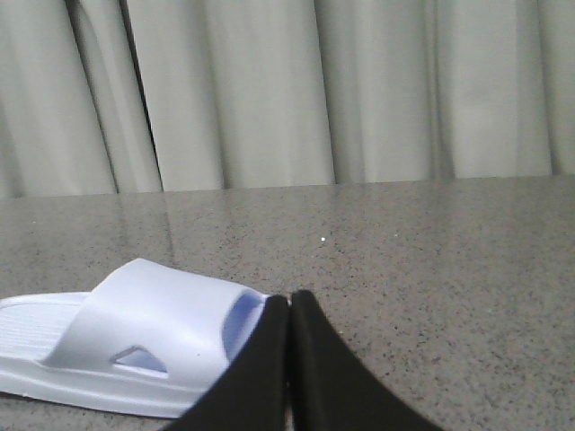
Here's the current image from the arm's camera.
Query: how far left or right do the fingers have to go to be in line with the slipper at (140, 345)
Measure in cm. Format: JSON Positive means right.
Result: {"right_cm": -7.8}
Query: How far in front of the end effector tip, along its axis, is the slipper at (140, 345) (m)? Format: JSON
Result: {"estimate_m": 0.094}
